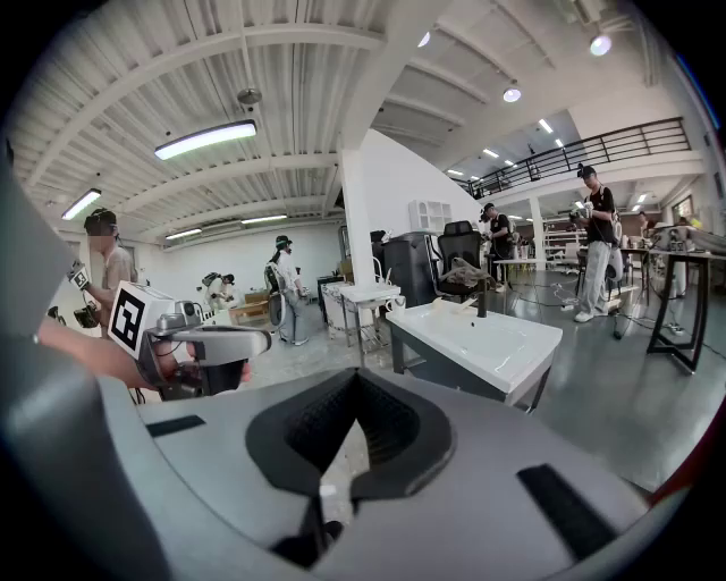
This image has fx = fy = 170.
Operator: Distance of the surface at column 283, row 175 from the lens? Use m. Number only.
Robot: 2.73
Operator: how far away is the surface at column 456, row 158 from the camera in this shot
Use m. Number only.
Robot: 5.41
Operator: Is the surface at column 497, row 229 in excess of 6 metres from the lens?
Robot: Nope
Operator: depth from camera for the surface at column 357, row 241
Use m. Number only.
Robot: 2.20
